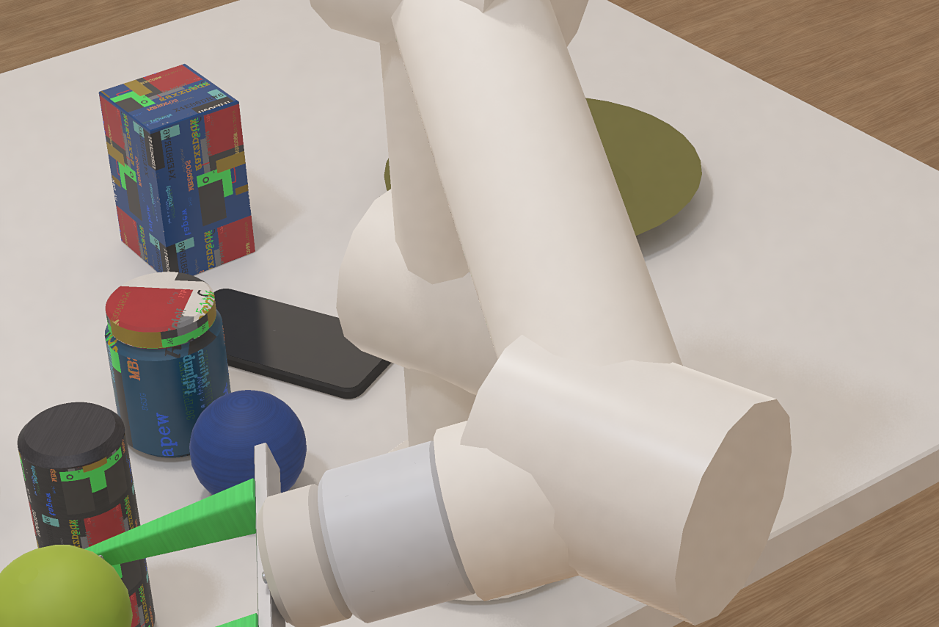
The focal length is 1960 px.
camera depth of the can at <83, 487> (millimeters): 962
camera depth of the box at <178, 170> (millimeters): 1295
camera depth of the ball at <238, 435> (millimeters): 1090
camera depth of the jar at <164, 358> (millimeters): 1126
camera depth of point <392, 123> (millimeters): 942
